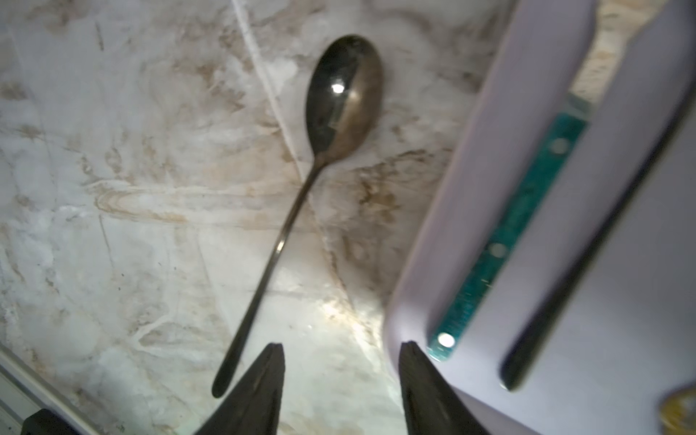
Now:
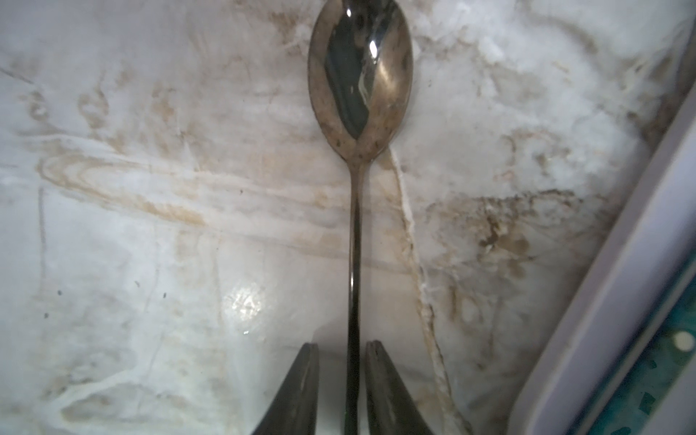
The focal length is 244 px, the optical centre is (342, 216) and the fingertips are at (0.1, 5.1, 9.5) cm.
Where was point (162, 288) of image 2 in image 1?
[172, 264]
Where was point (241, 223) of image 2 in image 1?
[207, 216]
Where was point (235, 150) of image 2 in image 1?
[194, 169]
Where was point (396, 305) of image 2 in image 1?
[309, 254]
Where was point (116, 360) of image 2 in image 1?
[158, 309]
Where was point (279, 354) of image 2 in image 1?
[243, 295]
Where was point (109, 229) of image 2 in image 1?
[138, 233]
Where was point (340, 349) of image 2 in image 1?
[279, 288]
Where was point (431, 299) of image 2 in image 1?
[332, 247]
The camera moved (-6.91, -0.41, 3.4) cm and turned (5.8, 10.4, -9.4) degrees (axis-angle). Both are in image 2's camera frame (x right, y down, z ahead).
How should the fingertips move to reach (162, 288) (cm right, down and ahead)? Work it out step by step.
Match in image 1: (172, 264)
Lens distortion: small
With the camera's turn undone = (172, 264) rotated by (-5.8, -10.4, 9.4) degrees = (81, 262)
Shift in x = 81 - 162 = -81 px
Pixels from centre = 81 - 342 = -261 px
Depth = (focal length * move right - pixels from centre * move ahead) / shift = (244 * (-6.91) - (-261) * 3.4) / (-81) = (-1686.04 - (-887.4)) / (-81) = -798.64 / (-81) = 9.9 cm
Right of the camera ~ -7.4 cm
Down from the camera ~ 2.7 cm
From the fingertips = (right, down, depth) - fingertips = (-7.4, 2.7, 9.9) - (0.1, 5.1, 9.5) = (-7.5, -2.4, 0.4) cm
Between the fingers? no
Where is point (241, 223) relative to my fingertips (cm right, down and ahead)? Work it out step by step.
Match in image 1: (207, 216)
Lens distortion: small
With the camera's turn undone = (207, 216) rotated by (-5.8, -10.4, 9.4) degrees = (142, 213)
Shift in x = 142 - 241 = -99 px
Pixels from centre = 142 - 342 = -200 px
Depth = (focal length * move right - pixels from centre * move ahead) / shift = (244 * (-6.91) - (-200) * 3.4) / (-99) = (-1686.04 - (-680)) / (-99) = -1006.04 / (-99) = 10.2 cm
Right of the camera = (x - centre x) * depth / focal length = (241 - 342) * 10.2 / 244 = -4.2 cm
Down from the camera = (y - centre y) * depth / focal length = (223 - 216) * 10.2 / 244 = 0.3 cm
From the fingertips = (right, down, depth) - fingertips = (-4.2, 0.3, 10.2) - (0.1, 5.1, 9.5) = (-4.3, -4.8, 0.7) cm
Between the fingers? no
